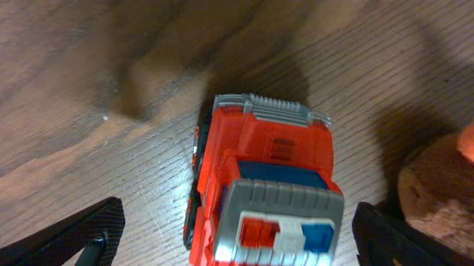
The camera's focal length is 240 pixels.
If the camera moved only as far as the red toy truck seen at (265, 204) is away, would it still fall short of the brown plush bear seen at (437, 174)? yes
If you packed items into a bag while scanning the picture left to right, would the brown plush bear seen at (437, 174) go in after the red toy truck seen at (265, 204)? yes
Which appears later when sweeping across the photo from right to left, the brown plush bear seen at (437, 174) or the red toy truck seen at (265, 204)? the red toy truck
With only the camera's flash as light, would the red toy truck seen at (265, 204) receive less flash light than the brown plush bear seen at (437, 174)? no
